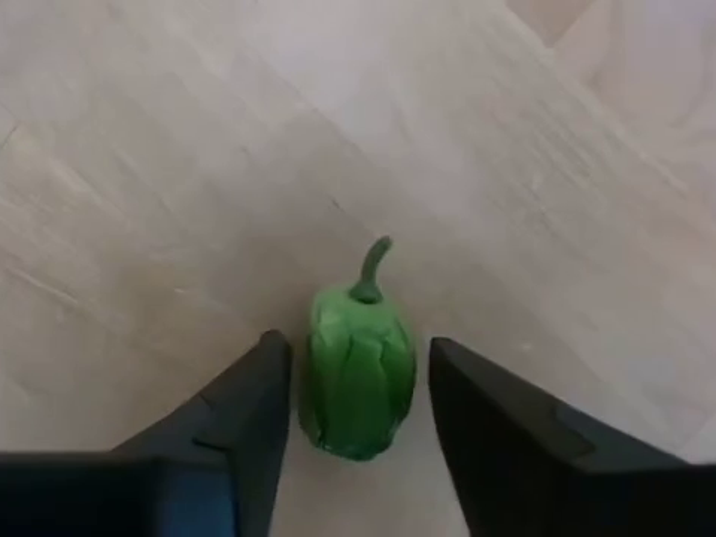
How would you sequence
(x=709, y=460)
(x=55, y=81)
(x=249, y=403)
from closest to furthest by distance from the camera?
(x=249, y=403) < (x=55, y=81) < (x=709, y=460)

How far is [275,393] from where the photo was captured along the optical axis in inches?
3.15

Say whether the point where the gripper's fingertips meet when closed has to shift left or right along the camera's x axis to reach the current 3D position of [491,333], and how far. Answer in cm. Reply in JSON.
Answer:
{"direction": "right", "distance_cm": 2.9}

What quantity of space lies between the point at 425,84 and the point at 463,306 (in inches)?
2.03

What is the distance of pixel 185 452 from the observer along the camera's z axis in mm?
55

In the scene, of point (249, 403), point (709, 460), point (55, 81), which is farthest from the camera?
point (709, 460)

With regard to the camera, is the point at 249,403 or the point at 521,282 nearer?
the point at 249,403

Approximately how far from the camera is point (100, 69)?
10.2cm

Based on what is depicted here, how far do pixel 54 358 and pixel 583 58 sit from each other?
14.0cm

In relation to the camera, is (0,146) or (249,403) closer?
(249,403)

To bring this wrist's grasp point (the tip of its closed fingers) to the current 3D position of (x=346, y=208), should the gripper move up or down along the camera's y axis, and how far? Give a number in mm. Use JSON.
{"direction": "up", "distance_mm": 33}

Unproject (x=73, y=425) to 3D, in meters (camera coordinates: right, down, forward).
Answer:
(-0.068, 0.038, 0.109)

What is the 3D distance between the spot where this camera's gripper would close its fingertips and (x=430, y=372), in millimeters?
14

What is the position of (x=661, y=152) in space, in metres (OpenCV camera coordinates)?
(0.070, -0.027, 0.116)

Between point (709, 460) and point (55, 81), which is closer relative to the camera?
point (55, 81)

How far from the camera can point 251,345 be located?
11.1 cm

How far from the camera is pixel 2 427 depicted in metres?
0.11

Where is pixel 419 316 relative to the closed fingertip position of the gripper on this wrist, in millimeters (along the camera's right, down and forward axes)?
(12, -8, 5)

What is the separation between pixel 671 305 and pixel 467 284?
0.05 meters

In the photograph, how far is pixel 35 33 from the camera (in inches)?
3.95

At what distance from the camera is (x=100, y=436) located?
4.33 inches

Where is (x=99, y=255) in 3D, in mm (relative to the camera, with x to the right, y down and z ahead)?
(-60, -3, 106)

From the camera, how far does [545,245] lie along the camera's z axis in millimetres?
116

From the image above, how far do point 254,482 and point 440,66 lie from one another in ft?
0.30

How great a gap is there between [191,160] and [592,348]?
4.09 inches

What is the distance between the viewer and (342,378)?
0.09 metres

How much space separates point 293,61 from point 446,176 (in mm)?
43
